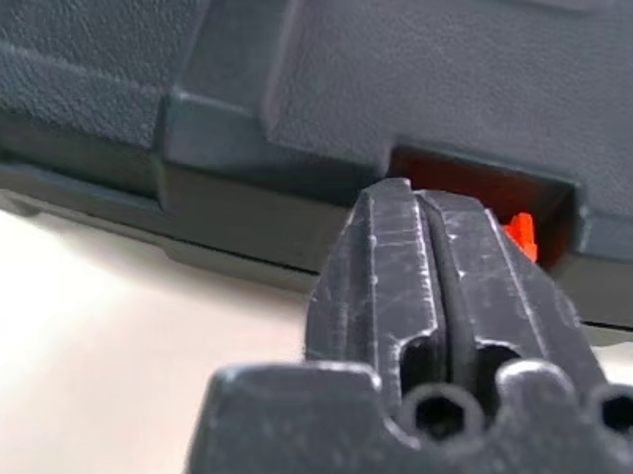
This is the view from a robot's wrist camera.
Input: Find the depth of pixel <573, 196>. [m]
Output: 0.113
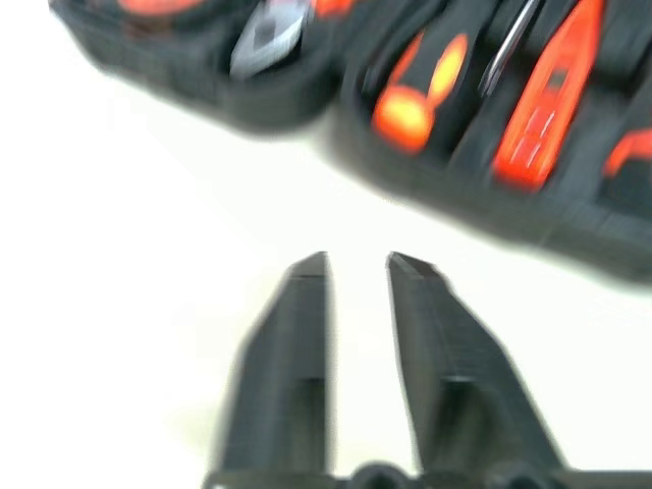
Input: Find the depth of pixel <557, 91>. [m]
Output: 0.139
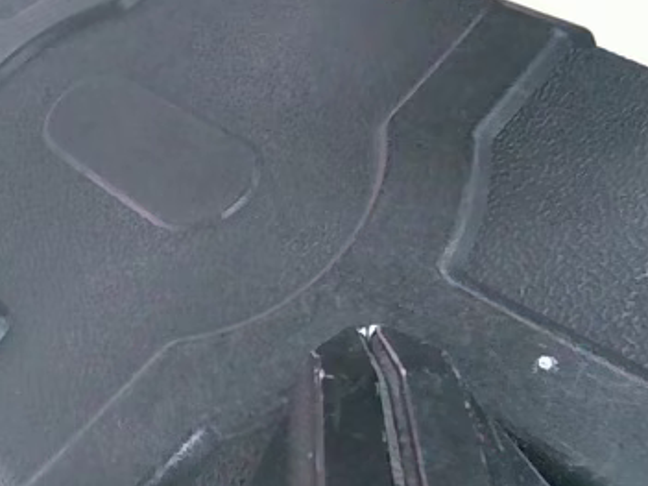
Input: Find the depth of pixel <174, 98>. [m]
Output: 0.172
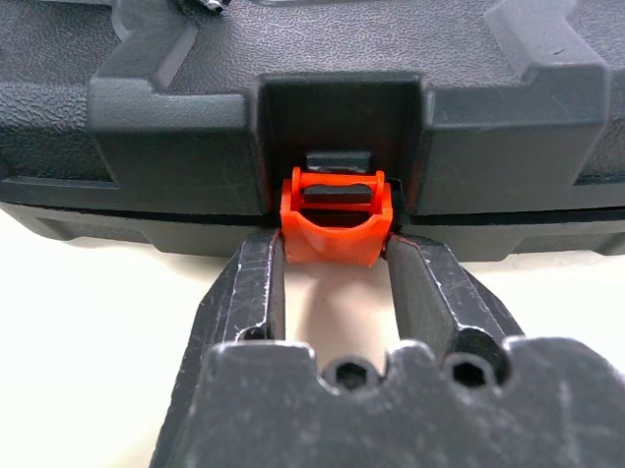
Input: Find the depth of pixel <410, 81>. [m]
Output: 0.084
